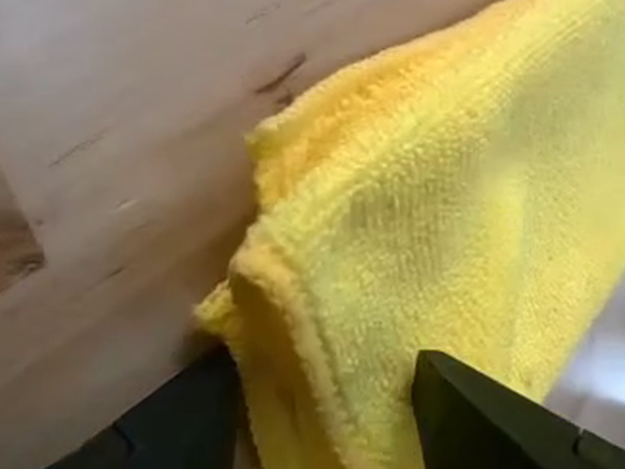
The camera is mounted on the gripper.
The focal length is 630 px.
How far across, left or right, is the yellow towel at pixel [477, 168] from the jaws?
right: 2.8 cm

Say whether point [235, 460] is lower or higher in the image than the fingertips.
lower

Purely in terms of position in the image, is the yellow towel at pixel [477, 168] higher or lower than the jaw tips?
higher

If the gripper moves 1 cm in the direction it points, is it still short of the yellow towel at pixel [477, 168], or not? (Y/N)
Y

